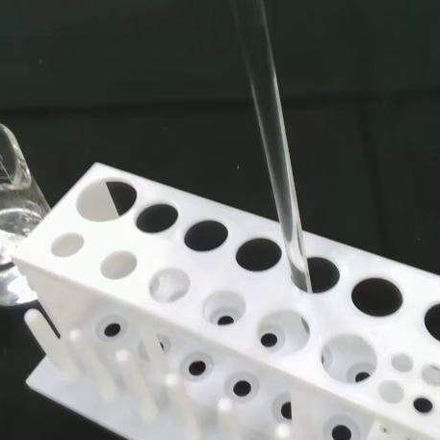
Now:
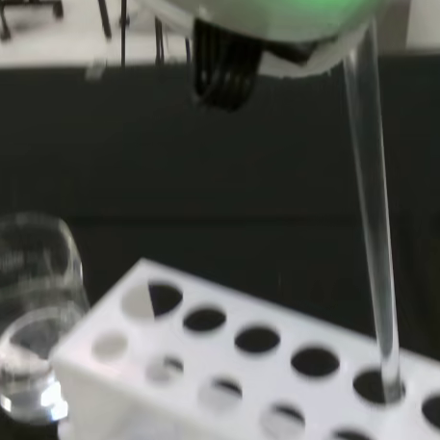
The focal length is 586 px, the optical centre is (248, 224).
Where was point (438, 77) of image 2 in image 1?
out of view
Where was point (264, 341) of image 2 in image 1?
[213, 237]
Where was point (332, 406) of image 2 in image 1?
[271, 294]
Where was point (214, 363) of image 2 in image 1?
[165, 258]
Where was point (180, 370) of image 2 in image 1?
[134, 265]
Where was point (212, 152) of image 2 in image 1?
[174, 33]
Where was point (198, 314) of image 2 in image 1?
[153, 210]
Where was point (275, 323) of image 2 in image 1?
[224, 220]
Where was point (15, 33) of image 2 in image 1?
out of view
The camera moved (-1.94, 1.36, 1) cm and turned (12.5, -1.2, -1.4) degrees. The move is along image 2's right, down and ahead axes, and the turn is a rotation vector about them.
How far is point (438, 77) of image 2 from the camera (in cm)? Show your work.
In image 1: out of view, so can't triangulate
Depth by eye ≈ 68.7 cm
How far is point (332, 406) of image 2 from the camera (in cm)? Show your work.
In image 1: (271, 294)
Lens distortion: small
Corrected for the turn = (271, 294) rotated by (-12.5, 1.2, 1.4) degrees = (281, 430)
Disparity in x = 281 − 332 = -51 px
Pixels from centre = 281 − 248 = 33 px
Depth = (focal length × move right − pixels from centre × move ahead) / disparity = (586 × (-1.94) − 33 × 1) / (-51) = (-1136.84 − 33) / (-51) = -1169.84 / (-51) = 22.9 cm
